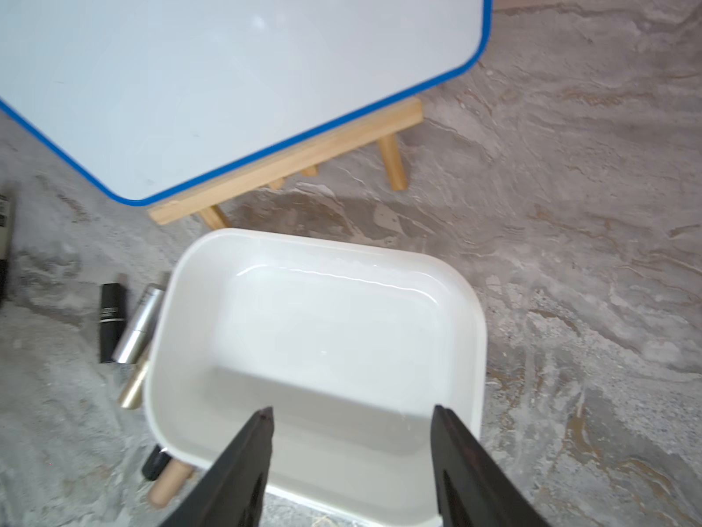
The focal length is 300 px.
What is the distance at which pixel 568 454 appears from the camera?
0.221 meters

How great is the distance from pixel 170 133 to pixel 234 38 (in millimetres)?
78

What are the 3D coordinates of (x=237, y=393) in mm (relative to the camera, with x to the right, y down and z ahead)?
(-107, 114, 281)

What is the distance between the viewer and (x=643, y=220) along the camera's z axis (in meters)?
0.239

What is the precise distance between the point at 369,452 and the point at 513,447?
115mm

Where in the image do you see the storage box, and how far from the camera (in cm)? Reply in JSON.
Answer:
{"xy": [316, 246], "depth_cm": 22.5}

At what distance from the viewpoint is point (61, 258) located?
1.193 feet

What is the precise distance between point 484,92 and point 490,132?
0.041 m

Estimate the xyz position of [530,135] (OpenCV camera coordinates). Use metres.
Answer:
(0.168, -0.112, 0.271)

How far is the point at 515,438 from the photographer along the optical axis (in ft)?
0.754

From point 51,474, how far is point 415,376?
387 mm

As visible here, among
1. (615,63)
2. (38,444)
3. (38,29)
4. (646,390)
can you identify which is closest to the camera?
(38,29)

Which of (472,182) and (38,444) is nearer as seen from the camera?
(472,182)

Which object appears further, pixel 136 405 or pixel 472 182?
pixel 136 405

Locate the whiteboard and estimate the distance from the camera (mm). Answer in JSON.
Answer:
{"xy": [178, 91], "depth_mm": 189}

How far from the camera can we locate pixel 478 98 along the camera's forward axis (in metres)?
0.287

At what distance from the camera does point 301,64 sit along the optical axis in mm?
186

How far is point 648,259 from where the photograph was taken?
23.3cm

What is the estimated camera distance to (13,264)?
1.240ft
